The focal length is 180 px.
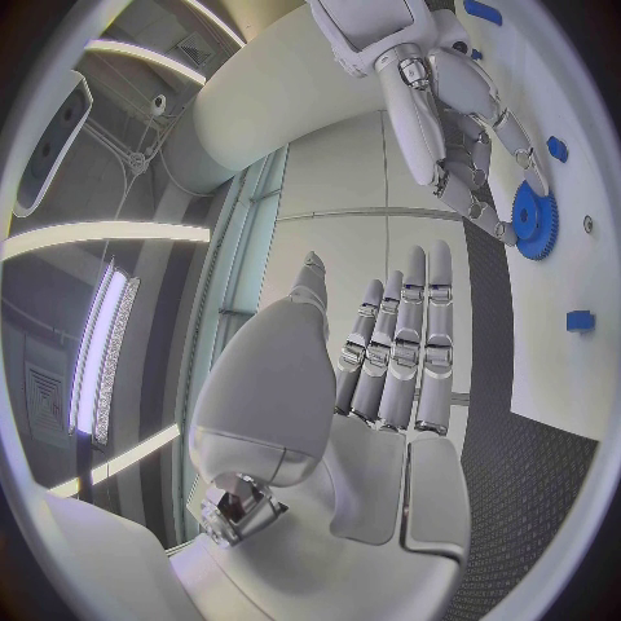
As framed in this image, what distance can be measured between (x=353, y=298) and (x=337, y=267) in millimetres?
207

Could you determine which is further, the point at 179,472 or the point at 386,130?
the point at 179,472

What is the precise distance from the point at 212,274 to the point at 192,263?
285mm

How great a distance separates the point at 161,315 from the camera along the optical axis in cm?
145.3

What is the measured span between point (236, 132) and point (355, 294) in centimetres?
141.7

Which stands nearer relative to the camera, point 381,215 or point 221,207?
point 381,215

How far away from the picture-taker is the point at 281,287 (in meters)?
1.289

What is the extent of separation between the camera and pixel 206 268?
1.578 m

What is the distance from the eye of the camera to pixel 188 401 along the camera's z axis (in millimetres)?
1547

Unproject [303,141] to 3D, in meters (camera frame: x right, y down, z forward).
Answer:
(-0.110, -1.410, 1.467)

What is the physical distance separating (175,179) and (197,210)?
0.393m

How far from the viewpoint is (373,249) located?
41.38 inches

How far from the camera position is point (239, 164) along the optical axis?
1.405 meters

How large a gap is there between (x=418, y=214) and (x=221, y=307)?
2.006m

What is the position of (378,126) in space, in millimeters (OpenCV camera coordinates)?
(564, -1331, 1155)

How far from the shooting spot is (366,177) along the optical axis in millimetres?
1136

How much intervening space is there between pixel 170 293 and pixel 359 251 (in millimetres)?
1879

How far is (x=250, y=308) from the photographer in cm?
168.8

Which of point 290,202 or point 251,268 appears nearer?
point 290,202

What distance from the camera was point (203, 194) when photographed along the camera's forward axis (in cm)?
161.7

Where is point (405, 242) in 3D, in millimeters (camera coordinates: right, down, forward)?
(560, -357, 967)
